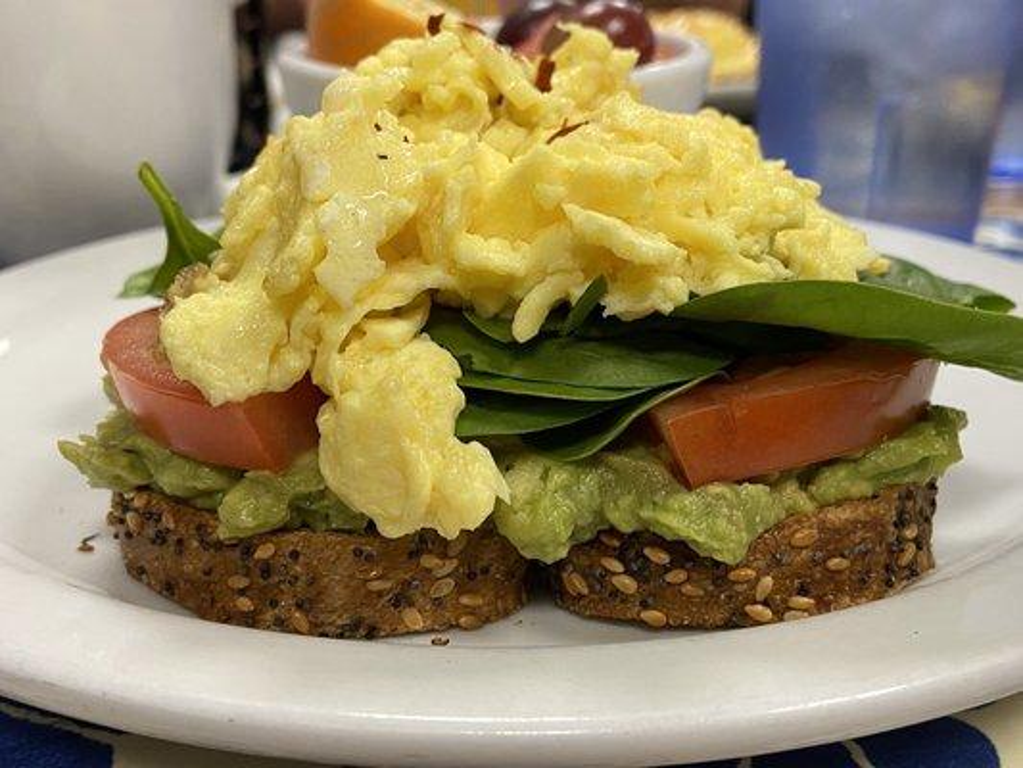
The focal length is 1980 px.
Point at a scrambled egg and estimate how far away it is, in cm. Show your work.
Pixel: (473, 239)
Edge pixels: (167, 354), (755, 141)
Size in the image = √((755 − 167)² + (354 − 141)²) = 625 px
Physical size ≈ 9.8 cm
Depth = focal length × physical size / size in the image = 1980 × 9.8 / 625 = 31.0 cm
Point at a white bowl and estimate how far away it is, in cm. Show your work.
Pixel: (653, 75)
Edge pixels: (281, 75), (707, 75)
Size in the image = 707 − 281 = 426 px
Physical size ≈ 11.6 cm
Depth = focal length × physical size / size in the image = 1980 × 11.6 / 426 = 53.9 cm
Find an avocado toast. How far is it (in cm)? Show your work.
Pixel: (530, 363)
Edge pixels: (108, 363), (1022, 371)
Size in the image = √((1022 − 108)² + (371 − 363)²) = 914 px
Physical size ≈ 14.7 cm
Depth = focal length × physical size / size in the image = 1980 × 14.7 / 914 = 31.8 cm
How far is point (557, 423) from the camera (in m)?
0.316
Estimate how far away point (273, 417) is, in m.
0.317
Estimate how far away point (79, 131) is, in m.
0.533
